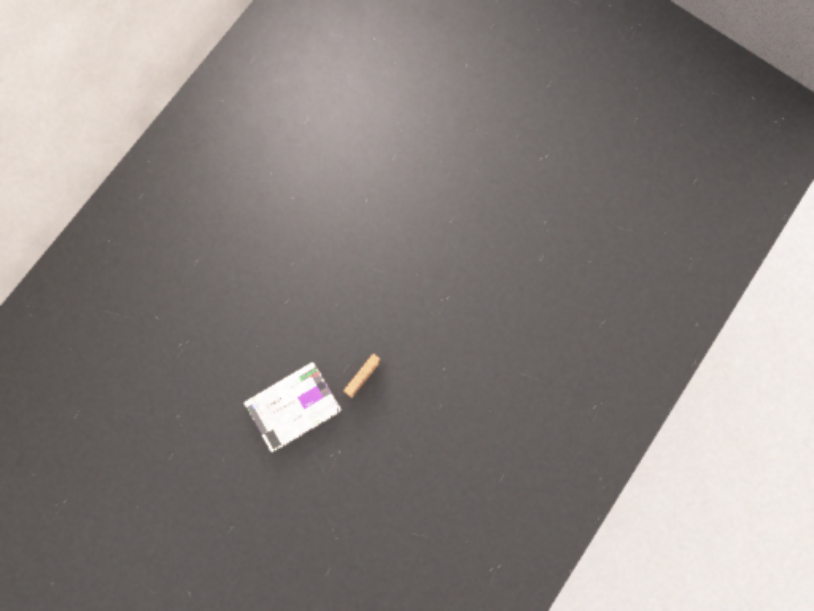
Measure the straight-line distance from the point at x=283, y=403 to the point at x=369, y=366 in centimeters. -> 12.0 cm
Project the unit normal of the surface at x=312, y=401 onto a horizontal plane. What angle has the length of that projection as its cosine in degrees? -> 90°
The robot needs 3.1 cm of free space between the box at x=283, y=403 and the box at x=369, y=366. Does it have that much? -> no
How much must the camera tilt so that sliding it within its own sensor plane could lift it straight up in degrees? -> 80°
